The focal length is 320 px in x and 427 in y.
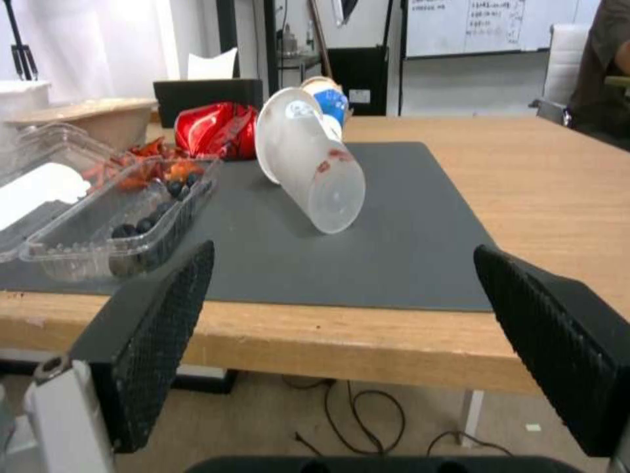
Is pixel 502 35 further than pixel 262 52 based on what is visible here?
Yes

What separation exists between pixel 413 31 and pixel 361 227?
2.339 metres

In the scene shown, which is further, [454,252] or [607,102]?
[607,102]

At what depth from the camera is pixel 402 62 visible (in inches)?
91.09

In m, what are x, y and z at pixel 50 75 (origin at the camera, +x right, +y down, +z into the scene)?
(-0.700, -0.322, 0.832)

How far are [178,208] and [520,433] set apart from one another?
3.681ft

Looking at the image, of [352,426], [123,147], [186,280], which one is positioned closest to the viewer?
[186,280]

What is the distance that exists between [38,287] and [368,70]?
2.620 meters

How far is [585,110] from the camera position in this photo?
1.357 m

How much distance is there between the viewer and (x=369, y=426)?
3.343 feet

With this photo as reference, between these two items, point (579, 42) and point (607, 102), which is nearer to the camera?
point (607, 102)

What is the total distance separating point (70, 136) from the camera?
378 mm

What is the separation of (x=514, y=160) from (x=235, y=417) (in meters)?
0.971

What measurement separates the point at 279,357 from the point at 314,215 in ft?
0.372

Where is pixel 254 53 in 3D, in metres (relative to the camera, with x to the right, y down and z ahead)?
(-0.210, -0.474, 1.089)

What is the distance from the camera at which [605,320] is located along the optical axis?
76 mm

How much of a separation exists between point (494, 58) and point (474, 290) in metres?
2.833

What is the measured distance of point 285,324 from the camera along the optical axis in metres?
0.200

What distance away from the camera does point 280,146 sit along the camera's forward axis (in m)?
0.327

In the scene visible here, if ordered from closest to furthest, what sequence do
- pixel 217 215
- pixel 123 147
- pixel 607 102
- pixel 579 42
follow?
pixel 217 215 → pixel 123 147 → pixel 607 102 → pixel 579 42

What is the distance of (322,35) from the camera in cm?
228.2

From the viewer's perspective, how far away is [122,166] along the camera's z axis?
0.391 m

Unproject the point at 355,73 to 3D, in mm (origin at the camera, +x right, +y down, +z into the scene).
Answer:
(324, -1005, 2587)
